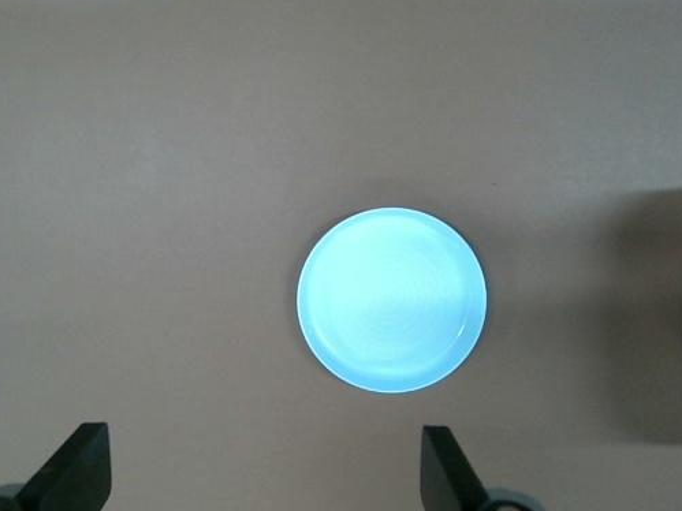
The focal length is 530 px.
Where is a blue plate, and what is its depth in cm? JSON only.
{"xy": [392, 299], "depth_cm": 53.2}
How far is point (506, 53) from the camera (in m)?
0.506
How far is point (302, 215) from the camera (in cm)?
53.8
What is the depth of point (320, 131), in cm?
52.8
